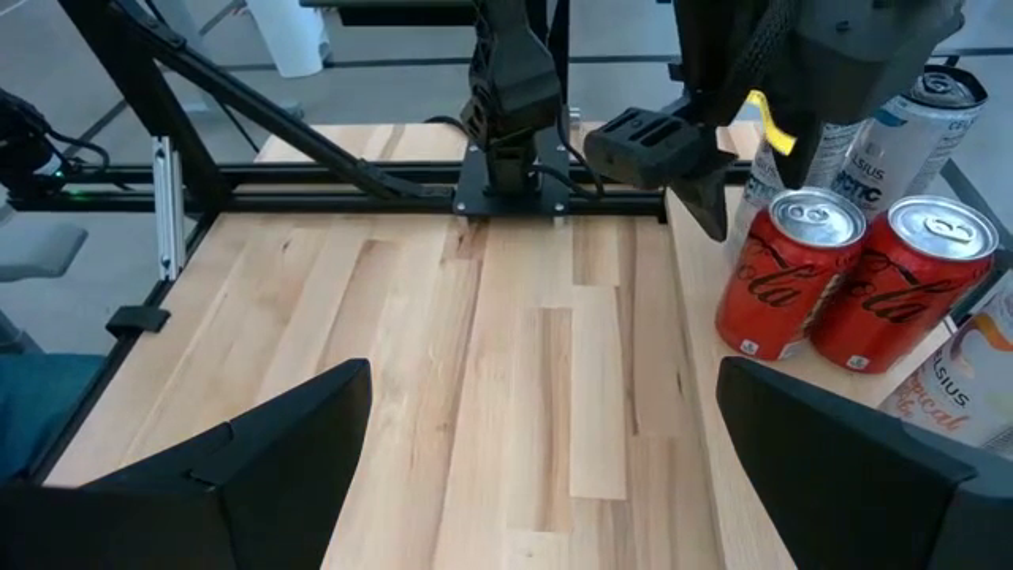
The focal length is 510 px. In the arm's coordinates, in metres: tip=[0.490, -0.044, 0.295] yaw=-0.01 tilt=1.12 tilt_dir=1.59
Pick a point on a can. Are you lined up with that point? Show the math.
Can: at (934, 239)
Spot straight below the gripper: below the image
Error right in the image ≈ 0.232 m
Error up in the image ≈ 0.159 m
Image right, in the arm's axes = (cos(yaw), sin(yaw)) = (cos(-0.01), sin(-0.01)) = (1.000, -0.010)
Image up, in the arm's axes = (-sin(yaw), cos(yaw)) = (0.010, 1.000)
Move = error right * image right + error up * image up = 0.232 * (1.000, -0.010) + 0.159 * (0.010, 1.000) = (0.234, 0.157) m
Target = tip + move = (0.490, -0.044) + (0.234, 0.157) = (0.724, 0.113) m
Distance to move = sqrt(0.234^2 + 0.157^2) = 0.282 m
Lined up (within 0.02 m)? 0.282 >= 0.02, so no
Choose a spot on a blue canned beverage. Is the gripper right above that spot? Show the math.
Blue canned beverage: at (912, 133)
Spot straight below the gripper: below the image
Error right in the image ≈ 0.256 m
Error up in the image ≈ 0.243 m
Image right, in the arm's axes = (cos(yaw), sin(yaw)) = (cos(-0.01), sin(-0.01)) = (1.000, -0.010)
Image up, in the arm's axes = (-sin(yaw), cos(yaw)) = (0.010, 1.000)
Move = error right * image right + error up * image up = 0.256 * (1.000, -0.010) + 0.243 * (0.010, 1.000) = (0.258, 0.240) m
Target = tip + move = (0.490, -0.044) + (0.258, 0.240) = (0.748, 0.196) m
Distance to move = sqrt(0.258^2 + 0.240^2) = 0.352 m
Lined up (within 0.02 m)? 0.352 >= 0.02, so no
